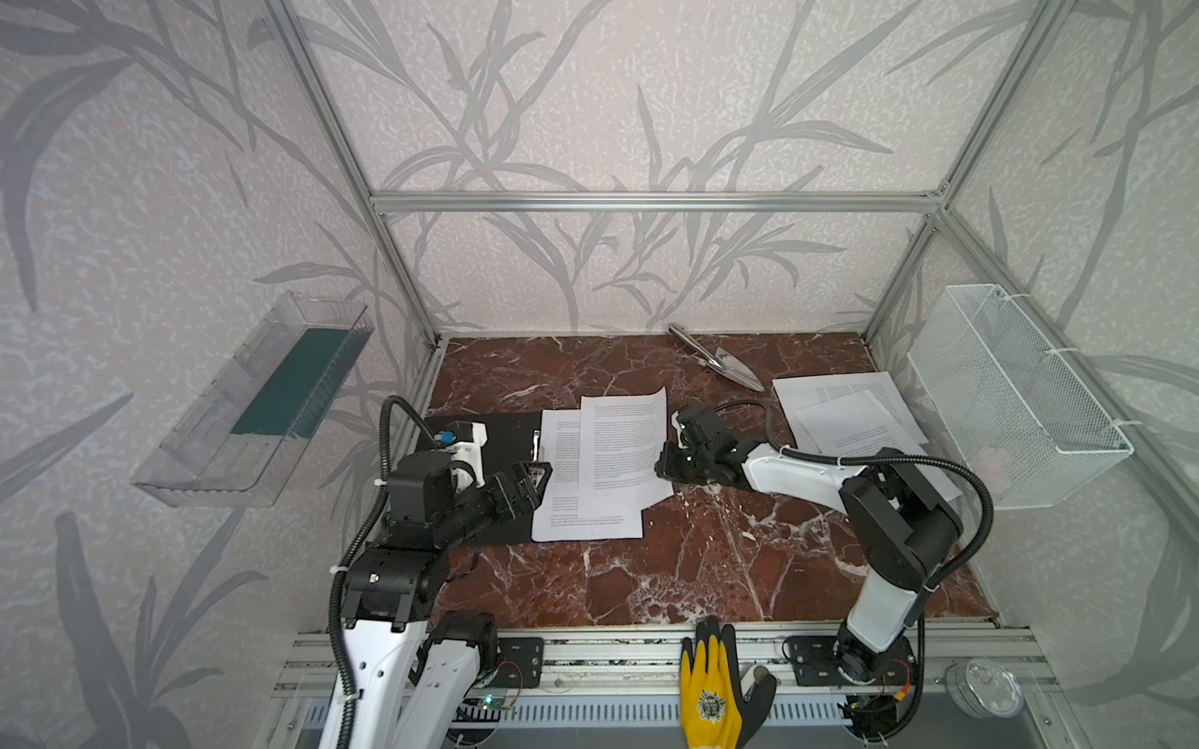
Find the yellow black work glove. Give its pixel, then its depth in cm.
(716, 711), 69.5 cm
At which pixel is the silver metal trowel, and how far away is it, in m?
(719, 359), 1.177 m
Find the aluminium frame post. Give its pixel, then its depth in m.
(419, 309), 1.174 m
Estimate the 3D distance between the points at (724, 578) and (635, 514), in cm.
20.2
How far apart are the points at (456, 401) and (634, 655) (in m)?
0.677
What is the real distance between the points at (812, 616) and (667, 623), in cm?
25.7
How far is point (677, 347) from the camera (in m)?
1.219
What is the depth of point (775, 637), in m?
0.796
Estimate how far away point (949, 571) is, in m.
0.511
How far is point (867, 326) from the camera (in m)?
1.257
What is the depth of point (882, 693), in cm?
73.4
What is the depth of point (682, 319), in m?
1.248
